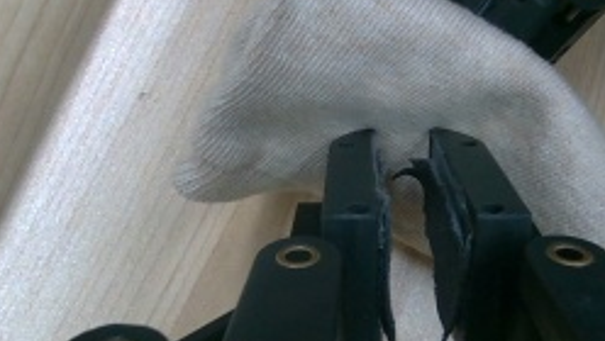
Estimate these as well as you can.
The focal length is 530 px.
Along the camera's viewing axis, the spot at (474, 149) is 83 millimetres out.
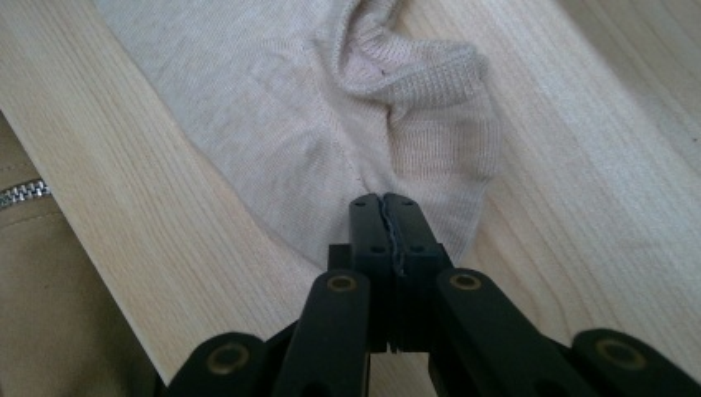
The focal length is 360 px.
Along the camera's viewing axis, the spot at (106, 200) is 130 millimetres out.
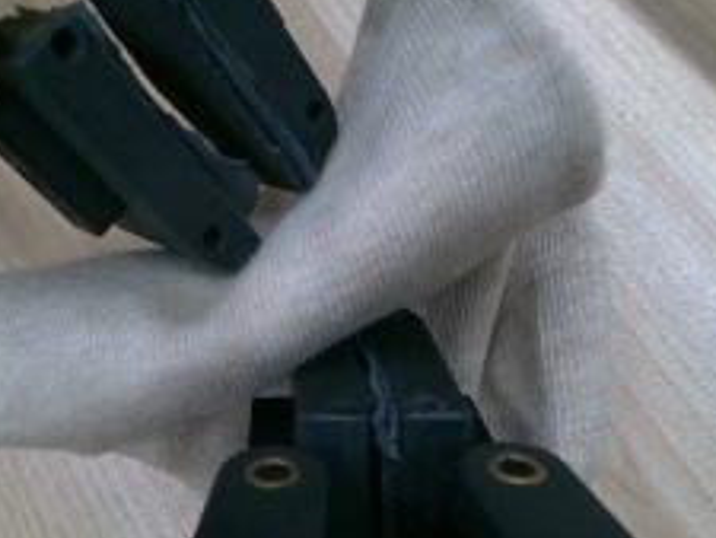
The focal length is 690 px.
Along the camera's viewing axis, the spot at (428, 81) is 64 millimetres out.
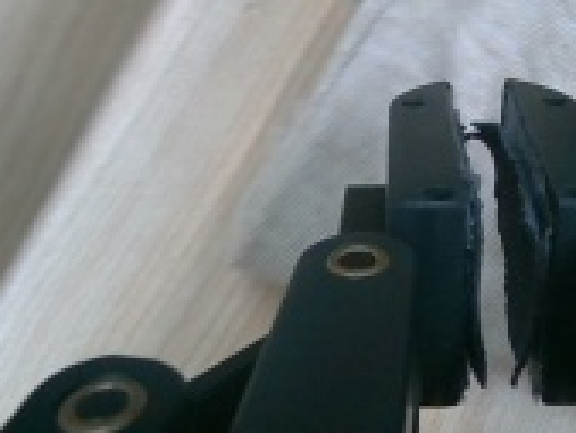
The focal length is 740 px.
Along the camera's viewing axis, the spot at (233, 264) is 146 millimetres out.
